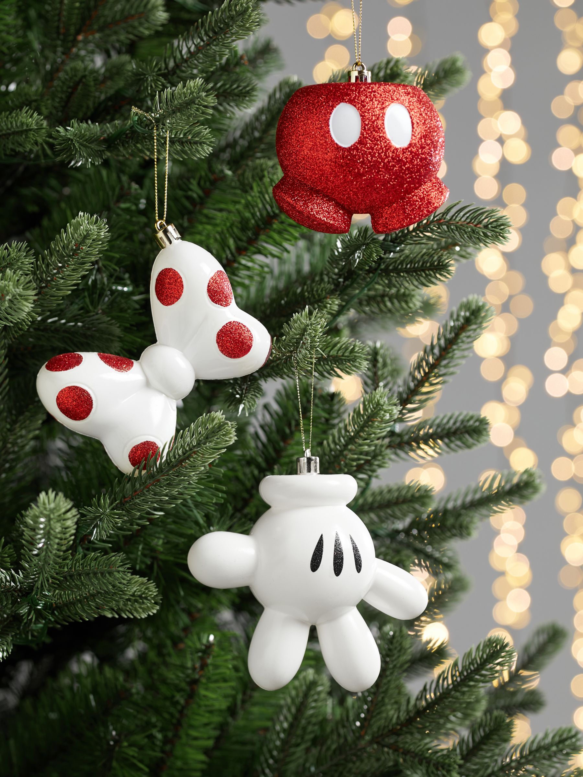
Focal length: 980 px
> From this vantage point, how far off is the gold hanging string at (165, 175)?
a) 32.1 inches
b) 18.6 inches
b
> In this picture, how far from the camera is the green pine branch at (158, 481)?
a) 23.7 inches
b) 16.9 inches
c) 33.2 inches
b
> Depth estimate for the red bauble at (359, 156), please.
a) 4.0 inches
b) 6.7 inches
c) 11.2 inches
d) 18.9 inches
d
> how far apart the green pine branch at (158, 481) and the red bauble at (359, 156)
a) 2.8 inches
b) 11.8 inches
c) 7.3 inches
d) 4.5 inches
c
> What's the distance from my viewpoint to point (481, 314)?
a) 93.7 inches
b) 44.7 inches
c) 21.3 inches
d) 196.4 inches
c
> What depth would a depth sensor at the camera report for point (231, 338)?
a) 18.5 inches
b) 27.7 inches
a
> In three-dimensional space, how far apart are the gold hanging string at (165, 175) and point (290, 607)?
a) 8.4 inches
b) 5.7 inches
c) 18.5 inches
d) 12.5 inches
a
